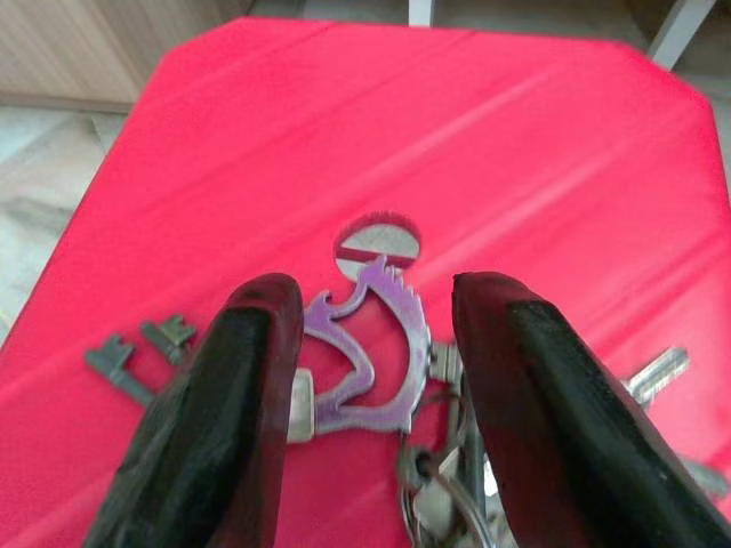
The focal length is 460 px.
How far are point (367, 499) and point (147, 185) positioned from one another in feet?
0.468

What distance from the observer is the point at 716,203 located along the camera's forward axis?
16.3cm

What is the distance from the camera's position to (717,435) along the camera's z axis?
127mm

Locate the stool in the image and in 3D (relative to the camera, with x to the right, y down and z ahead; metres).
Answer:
(480, 148), at (0.045, -0.047, 0.178)

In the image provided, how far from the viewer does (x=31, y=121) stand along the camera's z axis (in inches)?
33.02

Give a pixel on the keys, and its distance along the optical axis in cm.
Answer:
(377,354), 14.6 cm

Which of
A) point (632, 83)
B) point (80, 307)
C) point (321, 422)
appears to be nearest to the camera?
point (321, 422)

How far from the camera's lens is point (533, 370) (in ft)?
0.205

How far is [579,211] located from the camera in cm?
16.5

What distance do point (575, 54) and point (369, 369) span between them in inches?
6.28

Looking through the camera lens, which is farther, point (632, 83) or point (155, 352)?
point (632, 83)

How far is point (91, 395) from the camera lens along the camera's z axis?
14.7 centimetres

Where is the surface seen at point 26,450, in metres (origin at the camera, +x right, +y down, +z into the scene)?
(-0.102, 0.055, 0.141)

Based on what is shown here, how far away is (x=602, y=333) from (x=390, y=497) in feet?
0.267

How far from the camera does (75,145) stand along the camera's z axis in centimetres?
80.6

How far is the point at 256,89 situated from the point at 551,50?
129mm

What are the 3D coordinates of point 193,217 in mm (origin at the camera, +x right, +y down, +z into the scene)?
(-64, -20, 174)

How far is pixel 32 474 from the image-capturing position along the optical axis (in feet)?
0.450

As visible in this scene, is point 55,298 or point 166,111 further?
point 166,111
